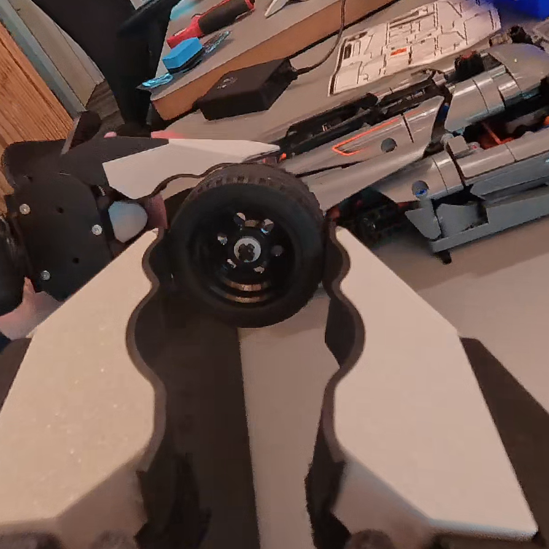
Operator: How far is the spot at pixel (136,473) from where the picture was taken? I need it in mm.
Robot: About 67 mm.
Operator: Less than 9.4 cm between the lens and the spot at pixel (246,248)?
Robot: no
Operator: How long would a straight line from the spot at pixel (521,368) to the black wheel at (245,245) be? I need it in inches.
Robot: Roughly 6.0 in.
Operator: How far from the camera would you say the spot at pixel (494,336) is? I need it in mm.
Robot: Roughly 239 mm from the viewpoint.
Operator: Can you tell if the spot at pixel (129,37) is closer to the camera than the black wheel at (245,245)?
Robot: no
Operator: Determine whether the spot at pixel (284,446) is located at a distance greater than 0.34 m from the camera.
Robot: no
